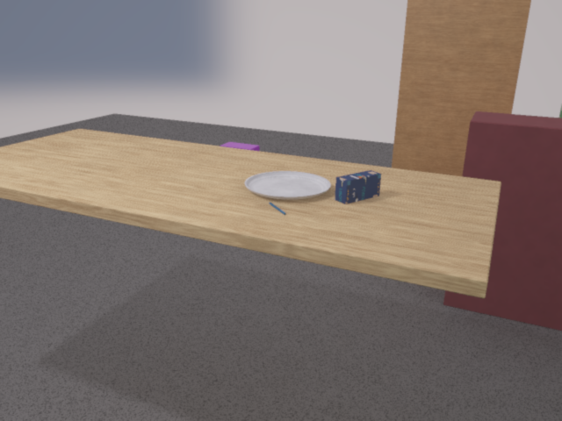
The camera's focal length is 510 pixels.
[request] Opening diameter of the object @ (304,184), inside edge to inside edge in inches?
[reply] 7
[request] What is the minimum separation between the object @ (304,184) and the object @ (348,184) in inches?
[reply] 1
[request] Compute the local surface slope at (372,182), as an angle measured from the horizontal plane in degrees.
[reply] 90
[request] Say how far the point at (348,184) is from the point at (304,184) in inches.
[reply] 6
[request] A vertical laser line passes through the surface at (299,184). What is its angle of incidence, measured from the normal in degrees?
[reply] 0
